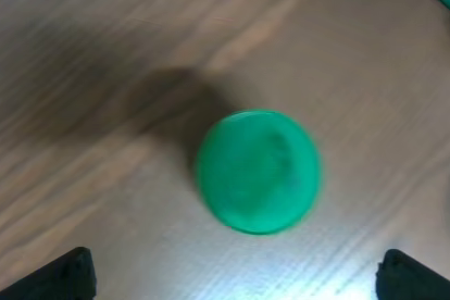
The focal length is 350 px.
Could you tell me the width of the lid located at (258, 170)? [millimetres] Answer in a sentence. To grasp the lid located at (258, 170), the gripper must open about 64 millimetres.
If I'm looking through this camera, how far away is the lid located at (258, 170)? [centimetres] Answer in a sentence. The depth of the lid located at (258, 170) is 17 centimetres.
